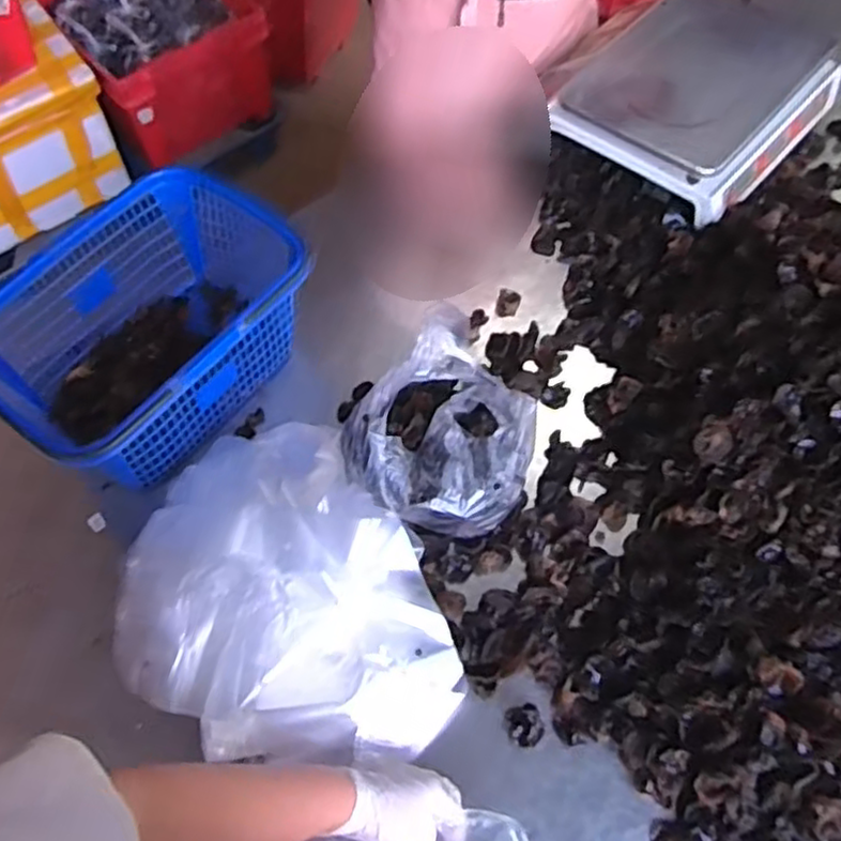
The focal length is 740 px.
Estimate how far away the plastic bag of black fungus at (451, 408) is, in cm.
77.6
